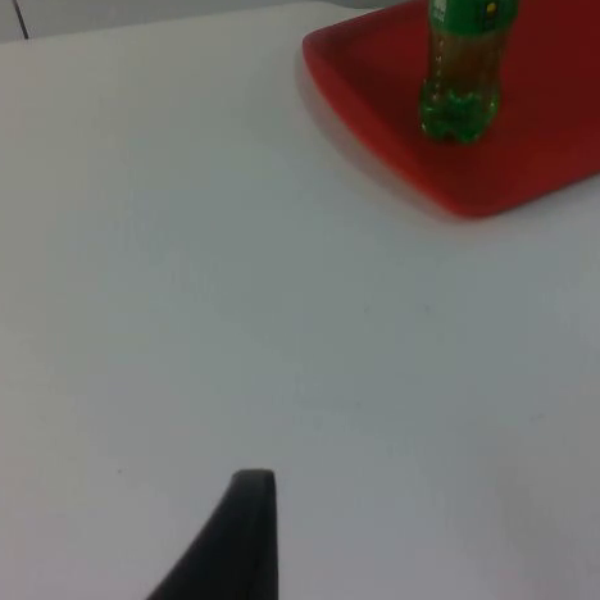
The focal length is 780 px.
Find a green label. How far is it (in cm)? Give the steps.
Pixel: (462, 9)
Opposite edges: (430, 9), (517, 9)
Apparent size = 517 - 430 = 87 px
Actual size: about 5.8 cm
Distance from the camera = focal length * actual size / apparent size = 780 * 5.8 / 87 = 52.0 cm
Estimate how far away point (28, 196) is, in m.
0.59
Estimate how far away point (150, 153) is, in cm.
61.9
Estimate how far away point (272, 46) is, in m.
0.71
